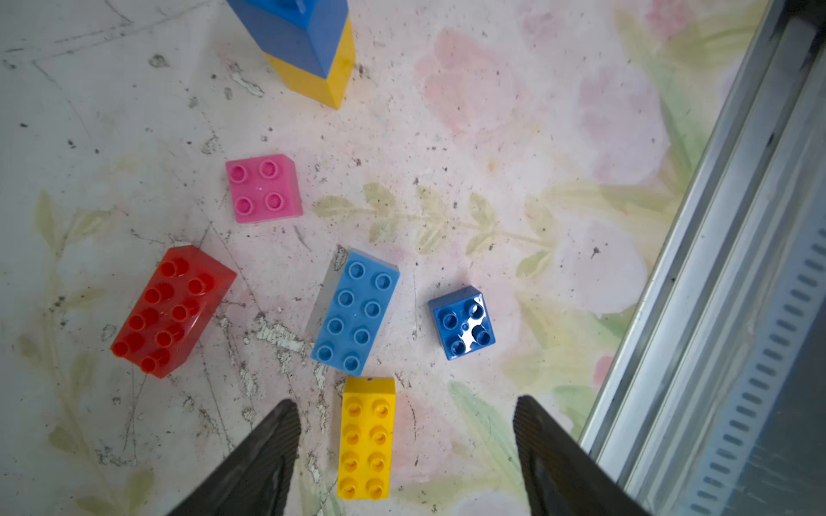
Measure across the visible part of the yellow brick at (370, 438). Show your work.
Real size ≈ 3.0 cm
Edges: (341, 437), (392, 440)
Size in the image = √((392 - 341)² + (440 - 437)²) = 51 px
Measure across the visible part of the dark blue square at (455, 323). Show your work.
Real size ≈ 3.1 cm
Edges: (438, 330), (488, 313)
Size in the image = √((488 - 438)² + (330 - 313)²) = 53 px
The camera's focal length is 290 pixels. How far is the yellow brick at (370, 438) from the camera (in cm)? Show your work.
Depth = focal length · real size / size in the image = 290 · 3.0 / 51 = 17.1 cm
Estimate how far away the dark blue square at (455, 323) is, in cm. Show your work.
Depth = focal length · real size / size in the image = 290 · 3.1 / 53 = 17.0 cm
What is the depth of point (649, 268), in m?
0.20
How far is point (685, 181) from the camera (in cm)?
19.9
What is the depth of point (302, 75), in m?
0.14
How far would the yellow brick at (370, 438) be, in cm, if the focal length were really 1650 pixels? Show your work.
Depth = focal length · real size / size in the image = 1650 · 3.0 / 51 = 97.1 cm
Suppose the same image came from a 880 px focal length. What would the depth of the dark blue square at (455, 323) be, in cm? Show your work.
Depth = focal length · real size / size in the image = 880 · 3.1 / 53 = 51.5 cm
